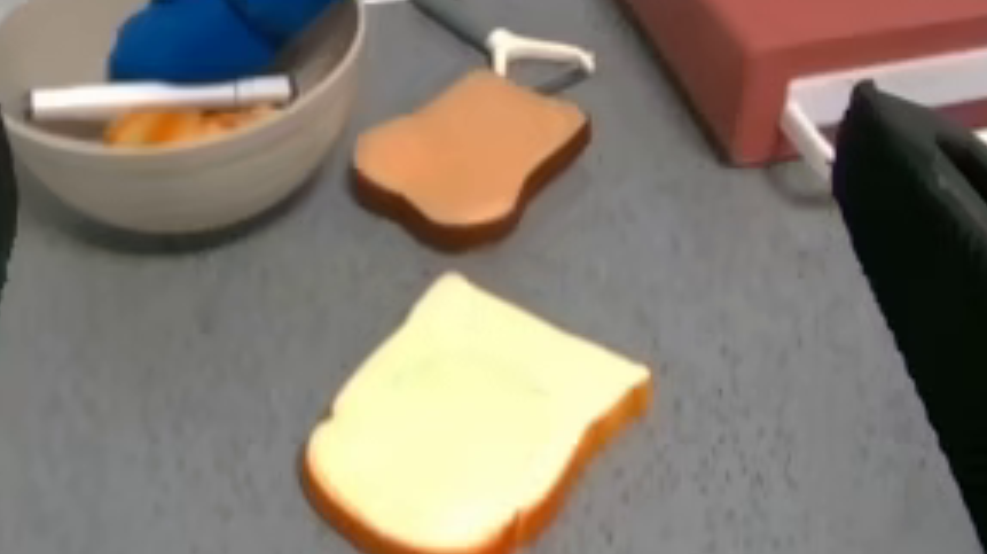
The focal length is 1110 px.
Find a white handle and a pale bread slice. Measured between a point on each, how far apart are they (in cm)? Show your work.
White handle: pixel (964, 77), depth ≈ 56.9 cm
Pale bread slice: pixel (483, 404), depth ≈ 46.9 cm
Offset across the image ≈ 30.0 cm
Depth offset = 56.9 - 46.9 = 10.0 cm
Straight-line distance = √(offset across the image² + depth offset²) = √(30.0² + 10.0²) = 31.6 cm
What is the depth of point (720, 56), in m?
0.580
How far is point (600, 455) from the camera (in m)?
0.468
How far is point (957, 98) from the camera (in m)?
0.576
